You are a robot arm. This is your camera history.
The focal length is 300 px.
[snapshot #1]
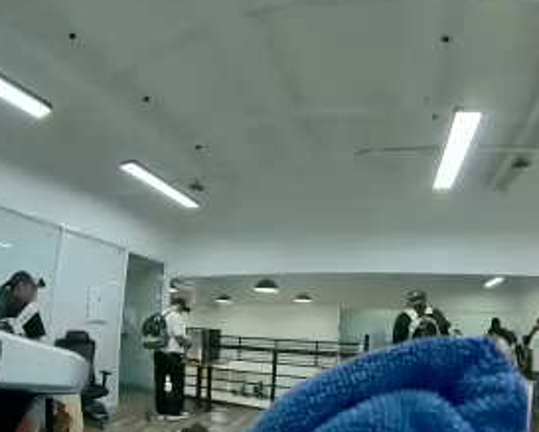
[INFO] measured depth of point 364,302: 5.34 metres
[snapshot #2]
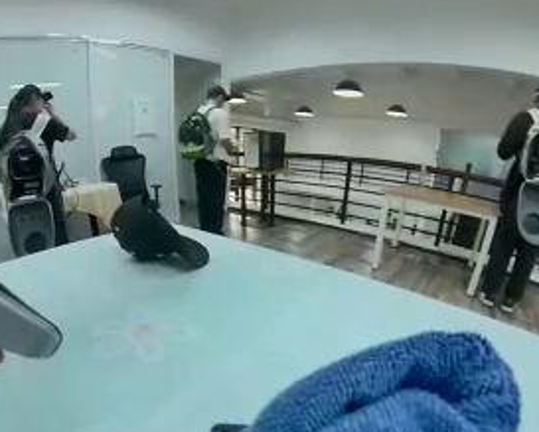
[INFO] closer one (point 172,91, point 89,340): point 89,340
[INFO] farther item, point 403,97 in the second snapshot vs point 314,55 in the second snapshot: point 403,97 in the second snapshot
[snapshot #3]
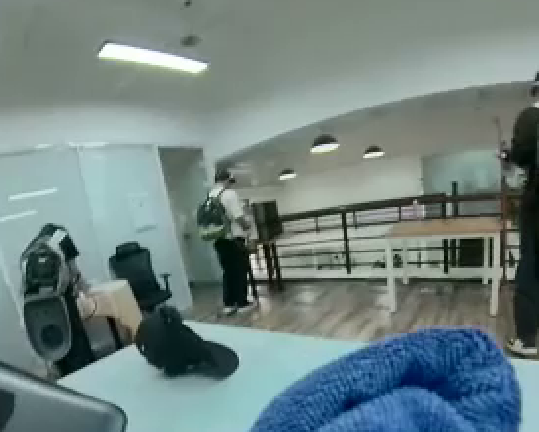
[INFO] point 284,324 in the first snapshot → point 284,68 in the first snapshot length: 4.45 metres
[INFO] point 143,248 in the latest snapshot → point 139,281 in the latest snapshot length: 0.42 metres
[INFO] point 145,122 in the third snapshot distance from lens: 4.15 metres
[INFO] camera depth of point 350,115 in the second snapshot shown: 5.58 metres
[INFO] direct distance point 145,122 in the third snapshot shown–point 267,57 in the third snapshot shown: 1.90 metres
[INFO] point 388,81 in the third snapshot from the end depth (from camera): 2.92 metres
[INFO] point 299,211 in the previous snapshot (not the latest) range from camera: 4.53 metres
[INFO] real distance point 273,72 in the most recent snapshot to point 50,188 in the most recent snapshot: 3.18 metres
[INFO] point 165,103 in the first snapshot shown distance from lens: 3.46 metres
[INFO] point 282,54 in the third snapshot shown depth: 4.05 metres
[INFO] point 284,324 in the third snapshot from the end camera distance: 5.59 metres
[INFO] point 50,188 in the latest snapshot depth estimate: 3.02 metres
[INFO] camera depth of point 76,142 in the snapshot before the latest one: 3.11 metres
